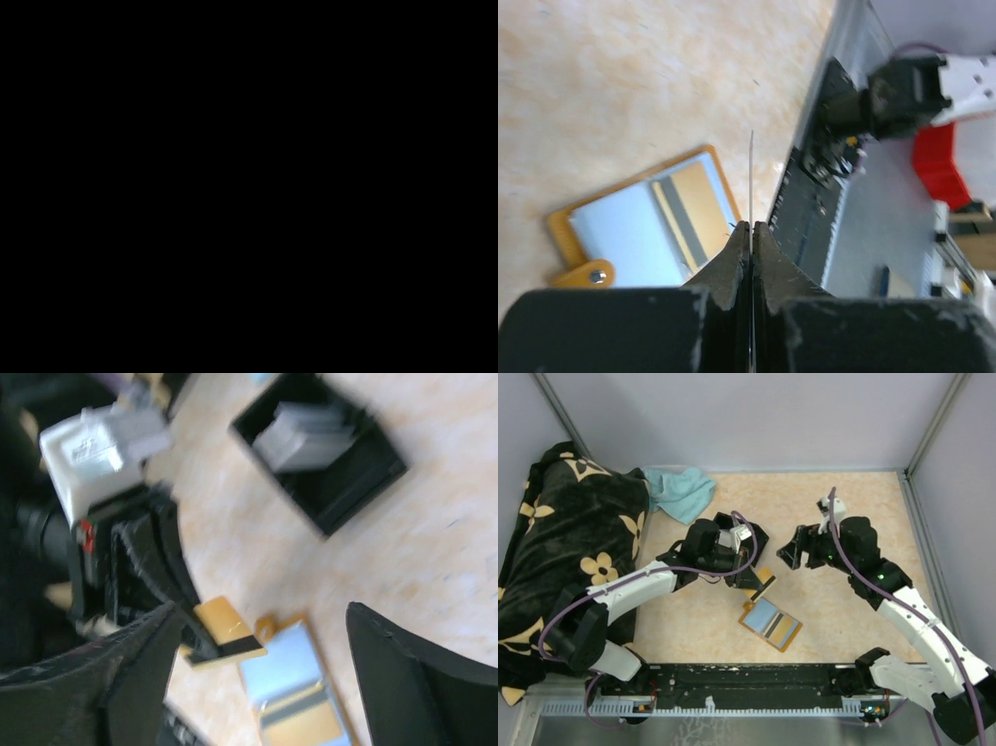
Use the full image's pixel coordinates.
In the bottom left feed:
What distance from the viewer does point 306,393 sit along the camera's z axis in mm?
417

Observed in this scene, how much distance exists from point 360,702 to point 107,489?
0.999 feet

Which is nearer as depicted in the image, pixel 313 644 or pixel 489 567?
pixel 489 567

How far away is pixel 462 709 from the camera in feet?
0.193

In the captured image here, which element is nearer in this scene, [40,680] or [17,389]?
[40,680]

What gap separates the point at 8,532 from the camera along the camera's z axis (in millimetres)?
243

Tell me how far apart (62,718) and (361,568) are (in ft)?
1.129

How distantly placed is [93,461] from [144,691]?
0.409ft

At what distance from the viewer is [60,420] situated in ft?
1.582

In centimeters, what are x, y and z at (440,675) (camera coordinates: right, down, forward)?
(4.1, 2.5, 6.8)

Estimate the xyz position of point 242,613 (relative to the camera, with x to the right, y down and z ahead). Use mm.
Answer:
(-8, 69, 434)

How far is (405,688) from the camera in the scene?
84 mm

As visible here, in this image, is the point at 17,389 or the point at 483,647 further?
the point at 17,389

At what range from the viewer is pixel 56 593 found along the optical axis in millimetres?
559

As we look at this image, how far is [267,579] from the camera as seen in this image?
0.427 meters

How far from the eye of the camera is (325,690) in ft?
1.148

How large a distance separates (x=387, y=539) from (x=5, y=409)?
0.339 meters
